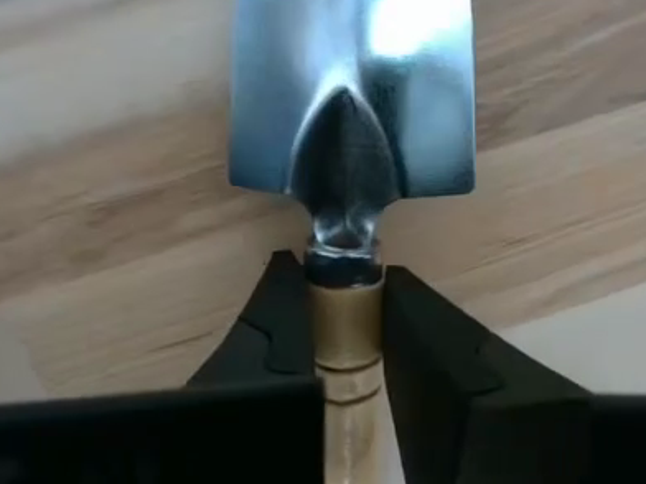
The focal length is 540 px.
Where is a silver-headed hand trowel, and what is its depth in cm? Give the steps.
Location: (353, 102)
Edges: (271, 191), (467, 191)
Span in pixels = 467 − 271 = 196 px
True span ≈ 3.7 cm
Distance = focal length × true span ÷ span in pixels = 540 × 3.7 ÷ 196 = 10.2 cm
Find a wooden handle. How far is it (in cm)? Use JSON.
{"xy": [345, 308], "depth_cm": 8.2}
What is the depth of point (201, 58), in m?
0.109
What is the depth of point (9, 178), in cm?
11.1
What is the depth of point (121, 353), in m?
0.122
